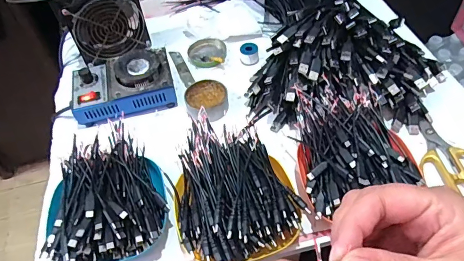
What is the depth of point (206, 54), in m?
0.647
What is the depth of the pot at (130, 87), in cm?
58.0
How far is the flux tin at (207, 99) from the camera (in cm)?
57.3
